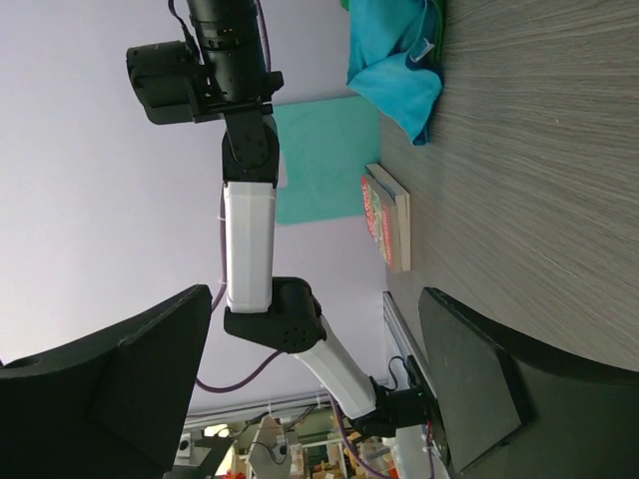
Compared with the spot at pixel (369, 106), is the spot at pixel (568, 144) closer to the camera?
Yes.
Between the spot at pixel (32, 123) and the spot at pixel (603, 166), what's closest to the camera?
spot at pixel (603, 166)
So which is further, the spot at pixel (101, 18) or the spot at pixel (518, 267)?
spot at pixel (101, 18)
